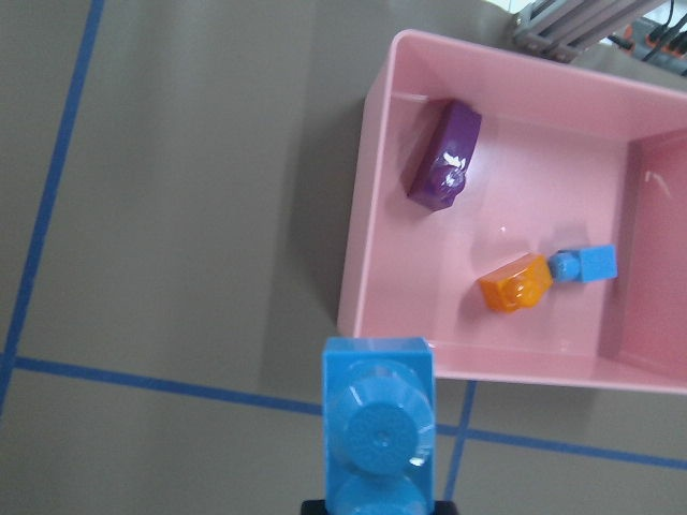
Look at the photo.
Question: Find the depth of the spot at (x=269, y=170). Measure in cm. Round it.
Answer: 44

Question: Depth reading at the spot at (x=158, y=325) in cm? Round it.
Answer: 42

Question: The spot at (x=158, y=325) to the spot at (x=323, y=317), how far in cm? Round it.
Answer: 14

Question: Judging from the image, how far is the spot at (x=465, y=250) from the spot at (x=269, y=170) in cm? Round it.
Answer: 20

Question: Distance, the spot at (x=667, y=258) to the spot at (x=447, y=124) in cm? Round it.
Answer: 23

